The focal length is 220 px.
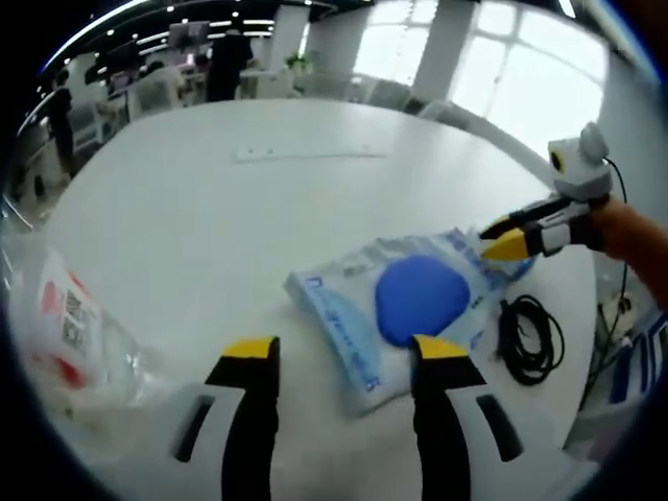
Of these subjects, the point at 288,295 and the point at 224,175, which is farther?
the point at 224,175

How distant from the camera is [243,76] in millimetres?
2026

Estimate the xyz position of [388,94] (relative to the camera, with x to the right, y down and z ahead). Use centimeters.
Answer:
(52.5, -171.6, 207.0)

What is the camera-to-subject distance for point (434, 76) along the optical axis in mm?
2095

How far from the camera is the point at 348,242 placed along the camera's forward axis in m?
0.22

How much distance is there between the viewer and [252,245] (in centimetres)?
19.3

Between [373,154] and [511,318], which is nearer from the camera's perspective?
[511,318]

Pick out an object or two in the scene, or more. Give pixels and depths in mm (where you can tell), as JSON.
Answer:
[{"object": "white strip", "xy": [307, 152], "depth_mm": 358}, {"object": "coiled black cable", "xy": [532, 339]}, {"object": "white table", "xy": [239, 219], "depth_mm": 213}]

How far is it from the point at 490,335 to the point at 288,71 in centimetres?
325.0

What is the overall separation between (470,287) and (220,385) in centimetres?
22.5

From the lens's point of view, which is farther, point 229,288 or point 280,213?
point 280,213

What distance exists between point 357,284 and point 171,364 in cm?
15.6

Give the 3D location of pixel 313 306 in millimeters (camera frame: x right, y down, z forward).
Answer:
(-20, 41, 145)

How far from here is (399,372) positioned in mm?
131

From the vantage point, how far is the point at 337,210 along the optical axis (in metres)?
0.26

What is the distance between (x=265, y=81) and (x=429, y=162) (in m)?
2.76

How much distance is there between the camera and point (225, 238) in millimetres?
192

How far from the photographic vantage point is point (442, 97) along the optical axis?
215.0 centimetres
